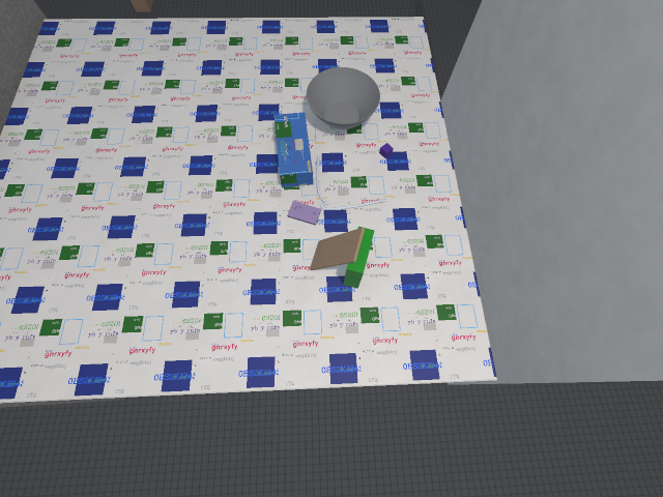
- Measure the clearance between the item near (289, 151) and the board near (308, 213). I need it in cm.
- 4.0 centimeters
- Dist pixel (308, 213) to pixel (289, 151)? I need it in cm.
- 14.3 centimeters
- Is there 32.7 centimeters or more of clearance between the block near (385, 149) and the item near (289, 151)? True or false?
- false
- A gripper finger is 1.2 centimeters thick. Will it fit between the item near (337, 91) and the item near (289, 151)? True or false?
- true
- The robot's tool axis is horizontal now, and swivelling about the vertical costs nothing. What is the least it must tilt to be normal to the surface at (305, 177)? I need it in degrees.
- 2°
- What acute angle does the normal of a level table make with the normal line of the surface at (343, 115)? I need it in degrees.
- 0°
